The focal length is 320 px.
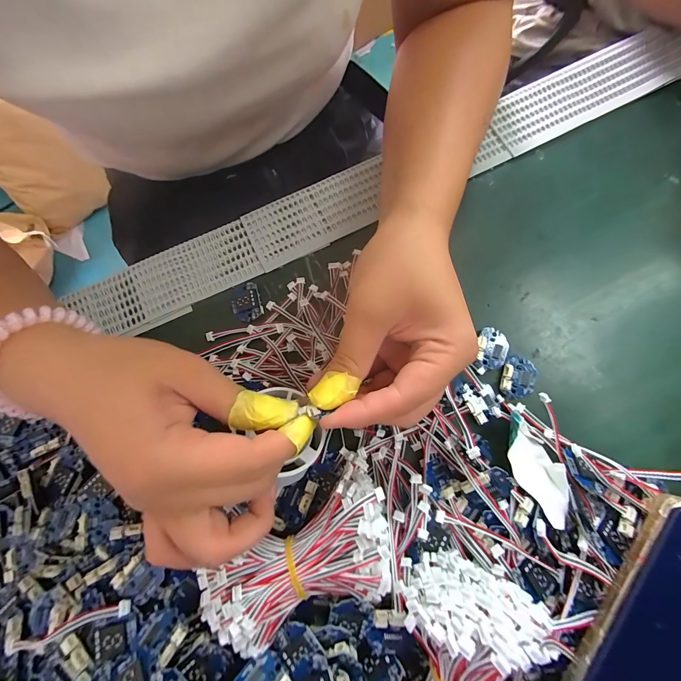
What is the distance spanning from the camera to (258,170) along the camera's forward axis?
313 millimetres

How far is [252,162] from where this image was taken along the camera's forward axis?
0.31m

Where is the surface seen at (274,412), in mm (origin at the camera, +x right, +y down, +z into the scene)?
(-32, 35, 154)

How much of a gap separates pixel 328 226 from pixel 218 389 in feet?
0.52

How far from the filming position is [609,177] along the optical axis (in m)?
0.26

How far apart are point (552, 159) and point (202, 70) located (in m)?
0.26

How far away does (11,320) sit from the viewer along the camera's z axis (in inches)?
5.73

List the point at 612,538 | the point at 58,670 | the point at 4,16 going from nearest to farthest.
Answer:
the point at 4,16 < the point at 58,670 < the point at 612,538

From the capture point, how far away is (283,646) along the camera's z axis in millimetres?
169

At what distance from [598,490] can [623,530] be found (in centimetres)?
2.6

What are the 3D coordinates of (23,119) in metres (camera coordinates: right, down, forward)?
(-0.667, -0.467, 0.678)

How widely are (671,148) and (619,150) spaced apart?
0.165 ft

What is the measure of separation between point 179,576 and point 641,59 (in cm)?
52.2

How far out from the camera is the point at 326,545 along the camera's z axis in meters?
0.17

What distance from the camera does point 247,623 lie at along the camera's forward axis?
0.16m

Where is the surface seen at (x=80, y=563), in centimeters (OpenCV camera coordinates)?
(-15.9, 13.7, 19.7)

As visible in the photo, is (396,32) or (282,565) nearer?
(282,565)

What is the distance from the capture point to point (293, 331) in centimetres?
23.2

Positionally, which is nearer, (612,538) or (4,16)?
(4,16)

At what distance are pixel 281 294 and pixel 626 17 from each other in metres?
0.57

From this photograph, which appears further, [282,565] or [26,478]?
[26,478]

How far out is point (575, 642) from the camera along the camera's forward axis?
0.17m

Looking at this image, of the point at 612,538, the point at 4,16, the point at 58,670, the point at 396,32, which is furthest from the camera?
the point at 396,32
